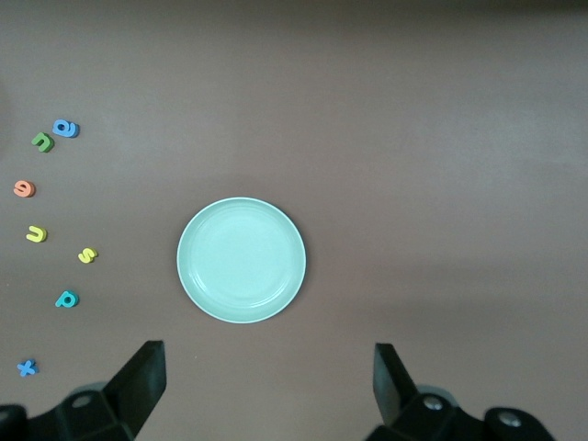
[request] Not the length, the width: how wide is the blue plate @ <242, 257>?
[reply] 199 millimeters.
